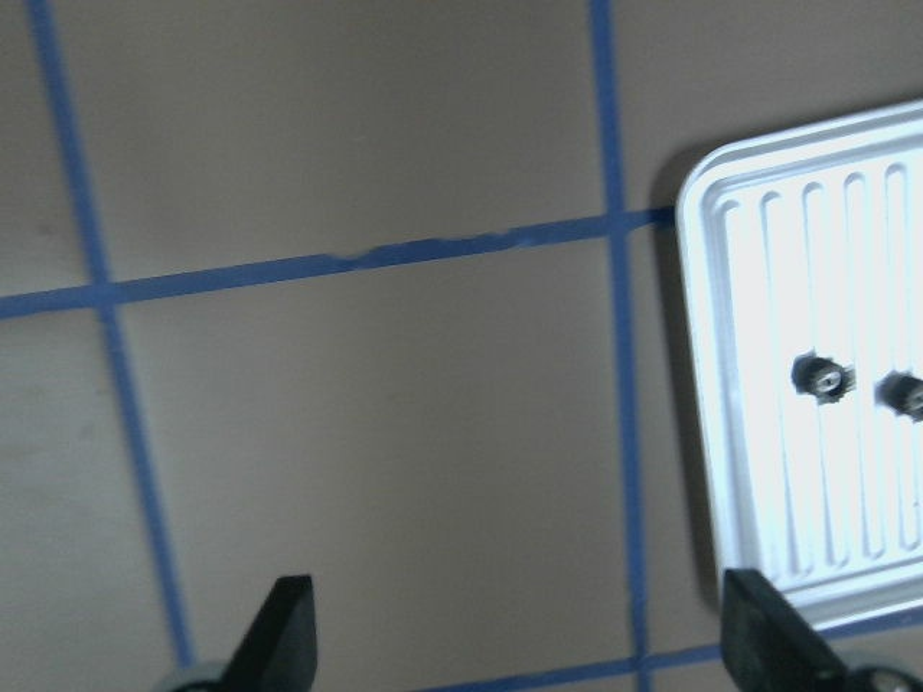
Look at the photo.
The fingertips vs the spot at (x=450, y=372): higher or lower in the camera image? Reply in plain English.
The fingertips are lower in the camera image.
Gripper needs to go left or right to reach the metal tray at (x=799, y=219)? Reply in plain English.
The metal tray at (x=799, y=219) lies to the gripper's right.
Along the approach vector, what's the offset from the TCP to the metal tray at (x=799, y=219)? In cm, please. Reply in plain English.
In the pointing direction, the distance still to close between the jaws and the metal tray at (x=799, y=219) is 16.7 centimeters.
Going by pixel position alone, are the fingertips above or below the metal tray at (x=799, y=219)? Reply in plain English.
The fingertips appear below the metal tray at (x=799, y=219) in the image.
